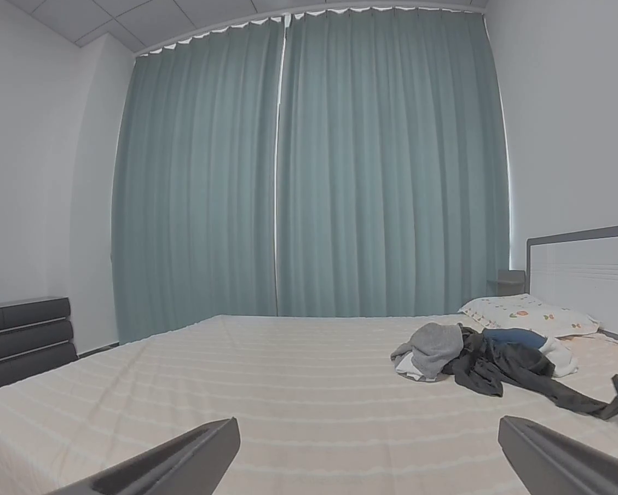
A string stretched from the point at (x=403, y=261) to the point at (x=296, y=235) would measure 77.3cm.
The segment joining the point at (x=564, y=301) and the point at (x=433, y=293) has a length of 88.8cm.
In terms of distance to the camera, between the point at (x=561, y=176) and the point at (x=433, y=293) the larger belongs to the point at (x=433, y=293).
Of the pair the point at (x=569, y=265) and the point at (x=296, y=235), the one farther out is the point at (x=296, y=235).
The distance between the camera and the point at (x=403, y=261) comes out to 186.6cm.
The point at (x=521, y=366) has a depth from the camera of 56.4cm.
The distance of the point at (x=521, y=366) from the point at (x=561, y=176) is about 114.0cm.
